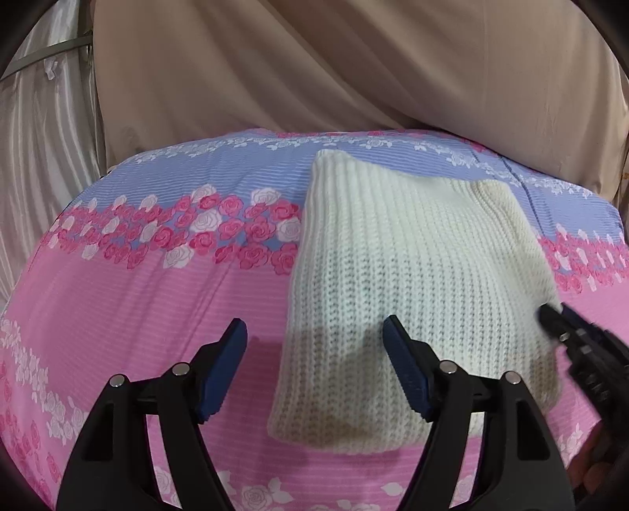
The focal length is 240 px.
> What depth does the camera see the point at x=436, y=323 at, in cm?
roughly 12.0 centimetres
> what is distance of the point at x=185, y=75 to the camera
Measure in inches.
roughly 13.8 inches
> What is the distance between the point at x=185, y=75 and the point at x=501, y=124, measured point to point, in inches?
roughly 26.0 inches
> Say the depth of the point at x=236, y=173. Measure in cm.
roughly 31.2 centimetres
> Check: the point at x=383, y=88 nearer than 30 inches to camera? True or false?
true
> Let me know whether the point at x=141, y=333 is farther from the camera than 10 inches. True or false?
false
